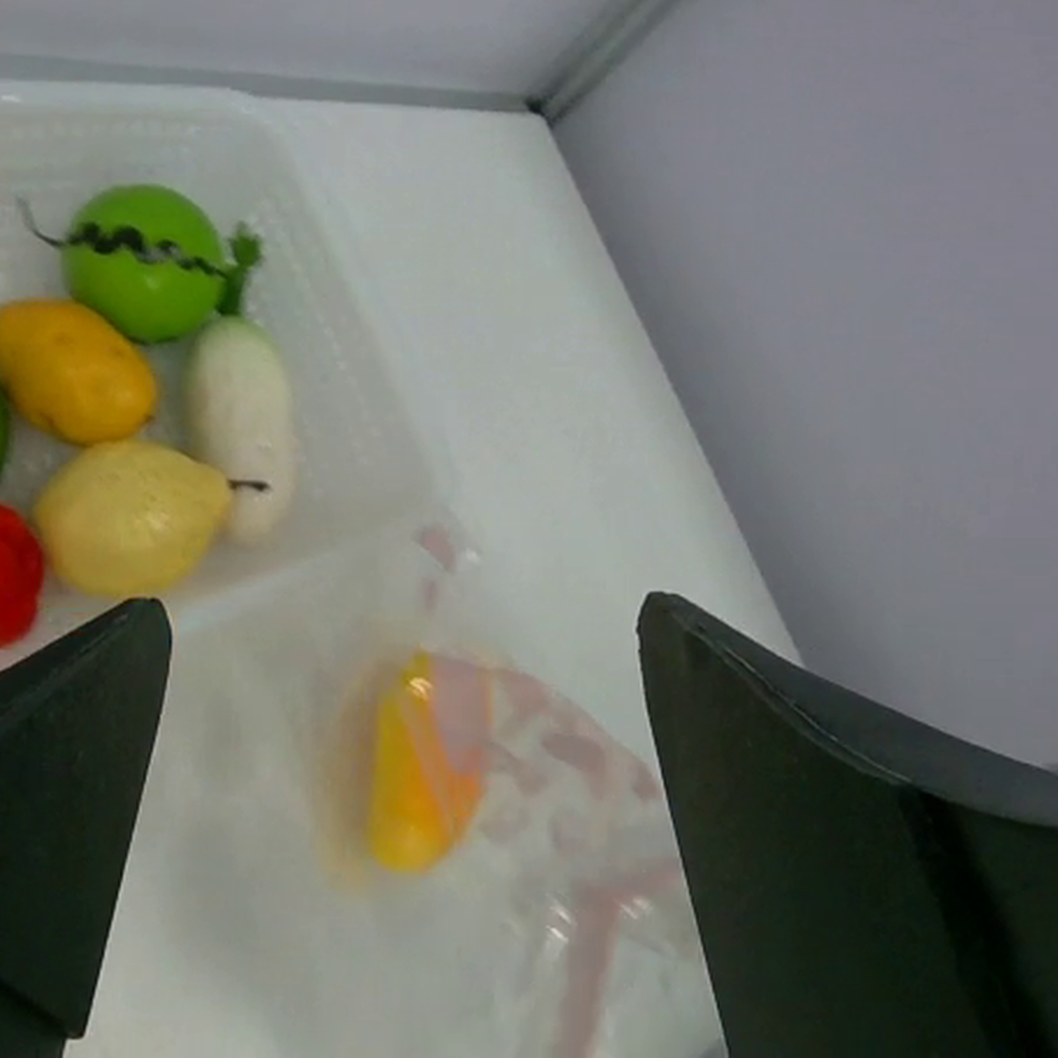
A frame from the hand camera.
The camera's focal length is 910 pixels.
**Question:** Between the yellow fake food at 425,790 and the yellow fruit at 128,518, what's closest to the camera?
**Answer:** The yellow fruit.

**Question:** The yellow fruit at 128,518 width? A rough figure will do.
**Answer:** 8cm.

